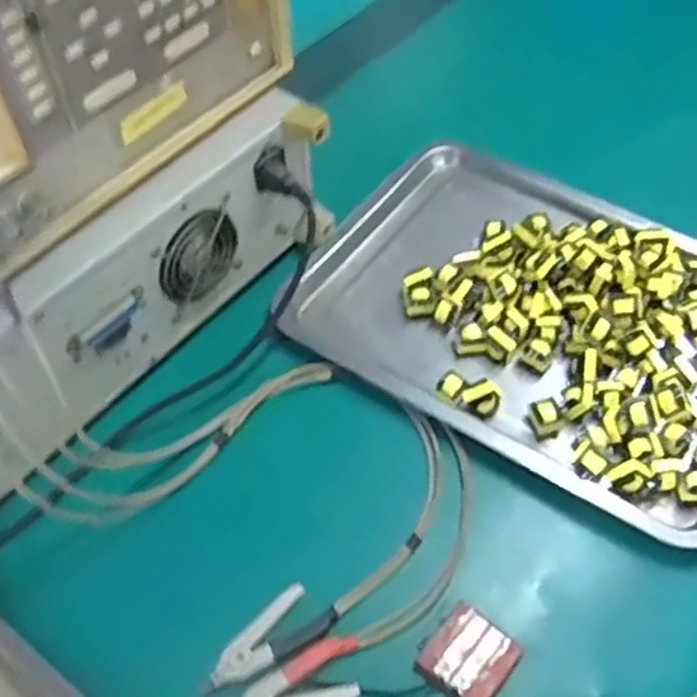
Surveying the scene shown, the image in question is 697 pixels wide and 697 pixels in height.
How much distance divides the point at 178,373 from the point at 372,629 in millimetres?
245

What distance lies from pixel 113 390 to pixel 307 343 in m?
0.150

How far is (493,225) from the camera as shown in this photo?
0.678 m

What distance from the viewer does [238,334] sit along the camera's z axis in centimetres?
62.1

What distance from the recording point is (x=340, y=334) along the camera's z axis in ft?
2.042

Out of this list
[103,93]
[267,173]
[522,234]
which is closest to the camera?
[103,93]

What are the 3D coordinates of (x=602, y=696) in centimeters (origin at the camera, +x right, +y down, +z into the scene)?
(15.1, 20.7, 45.5)

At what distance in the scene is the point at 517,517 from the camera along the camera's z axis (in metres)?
0.531

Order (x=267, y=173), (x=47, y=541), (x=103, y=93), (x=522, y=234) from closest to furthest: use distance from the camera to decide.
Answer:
(x=103, y=93)
(x=47, y=541)
(x=267, y=173)
(x=522, y=234)

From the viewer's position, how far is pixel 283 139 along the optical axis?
1.982 feet

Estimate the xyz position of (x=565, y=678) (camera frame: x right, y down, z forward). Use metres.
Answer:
(0.131, 0.199, 0.461)

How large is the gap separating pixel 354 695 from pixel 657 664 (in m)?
0.187

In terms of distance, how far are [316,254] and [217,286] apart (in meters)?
0.108

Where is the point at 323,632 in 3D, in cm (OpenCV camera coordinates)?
(-1.6, 17.5, 47.6)

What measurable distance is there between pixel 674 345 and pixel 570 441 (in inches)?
4.69

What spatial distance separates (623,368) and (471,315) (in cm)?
12.5

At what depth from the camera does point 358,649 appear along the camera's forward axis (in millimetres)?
470

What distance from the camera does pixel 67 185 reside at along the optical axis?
0.484 m

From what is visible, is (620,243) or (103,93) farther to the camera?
(620,243)

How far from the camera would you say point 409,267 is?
2.200ft

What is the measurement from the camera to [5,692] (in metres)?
0.465

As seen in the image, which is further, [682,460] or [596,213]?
[596,213]

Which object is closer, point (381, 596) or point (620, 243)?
point (381, 596)
